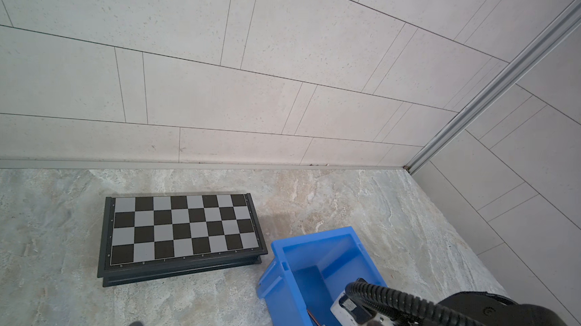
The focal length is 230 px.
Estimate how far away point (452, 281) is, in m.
0.52
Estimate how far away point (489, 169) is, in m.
0.68
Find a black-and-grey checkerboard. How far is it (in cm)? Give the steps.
Pixel: (162, 227)
Edge pixels: (112, 232), (250, 216)
Size in the image = sqrt((250 - 112)^2 + (232 - 216)^2) = 139 px
Physical size ≈ 21.5 cm
Distance from the camera = focal length * physical size / size in the image = 230 * 21.5 / 139 = 35.6 cm
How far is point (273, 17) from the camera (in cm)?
35.3
